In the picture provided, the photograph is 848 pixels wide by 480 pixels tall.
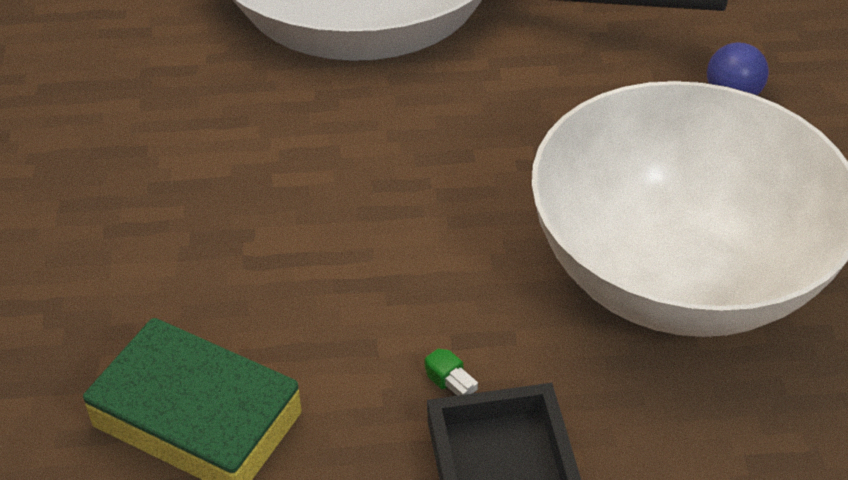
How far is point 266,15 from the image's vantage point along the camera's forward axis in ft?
2.938

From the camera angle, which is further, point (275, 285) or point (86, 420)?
point (275, 285)

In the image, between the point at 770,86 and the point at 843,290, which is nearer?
the point at 843,290

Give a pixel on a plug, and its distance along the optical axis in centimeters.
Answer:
(449,372), 71.2 centimeters

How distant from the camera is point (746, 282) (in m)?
0.769

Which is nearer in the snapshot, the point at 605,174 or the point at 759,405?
the point at 759,405

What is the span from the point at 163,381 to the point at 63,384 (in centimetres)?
7.5

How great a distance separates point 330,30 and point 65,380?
31.5 cm

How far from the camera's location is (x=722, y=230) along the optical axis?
80.0 cm

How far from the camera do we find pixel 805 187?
773mm

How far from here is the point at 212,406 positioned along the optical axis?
67.7cm

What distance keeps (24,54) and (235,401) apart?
39.9 centimetres

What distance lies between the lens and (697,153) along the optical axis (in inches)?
31.94

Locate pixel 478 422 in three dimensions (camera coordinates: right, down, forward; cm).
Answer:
(3.1, 10.3, 70.0)

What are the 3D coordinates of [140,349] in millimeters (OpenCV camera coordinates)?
(-161, 62, 704)

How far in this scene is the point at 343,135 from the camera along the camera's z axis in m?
0.873

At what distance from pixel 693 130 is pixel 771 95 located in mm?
126

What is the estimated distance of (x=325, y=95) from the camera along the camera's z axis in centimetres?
90.3

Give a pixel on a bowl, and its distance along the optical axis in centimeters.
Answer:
(693, 206), 81.2 centimeters
